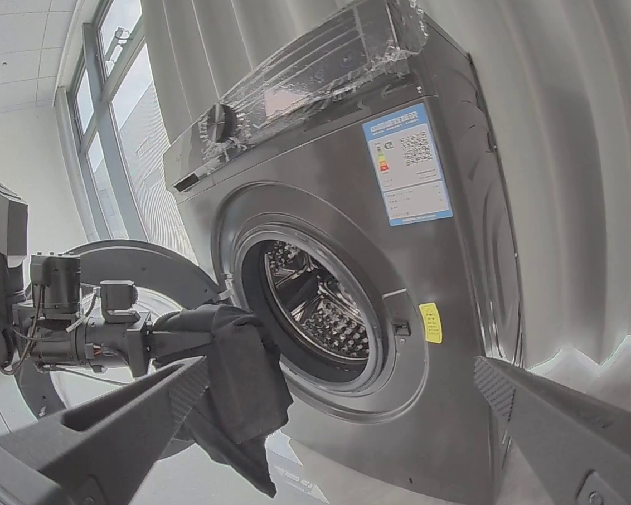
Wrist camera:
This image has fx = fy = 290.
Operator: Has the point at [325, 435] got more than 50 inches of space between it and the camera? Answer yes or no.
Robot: no
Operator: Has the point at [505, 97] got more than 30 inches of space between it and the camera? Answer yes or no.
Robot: no
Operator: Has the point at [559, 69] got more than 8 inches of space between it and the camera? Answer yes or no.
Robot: yes
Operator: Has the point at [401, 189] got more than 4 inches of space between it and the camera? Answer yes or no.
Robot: yes
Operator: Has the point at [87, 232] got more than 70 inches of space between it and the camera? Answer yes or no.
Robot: yes
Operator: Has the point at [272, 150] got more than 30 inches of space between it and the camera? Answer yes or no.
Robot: no
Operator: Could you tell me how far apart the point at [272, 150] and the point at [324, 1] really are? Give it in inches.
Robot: 26.8 inches
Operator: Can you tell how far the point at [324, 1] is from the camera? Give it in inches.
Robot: 26.2 inches
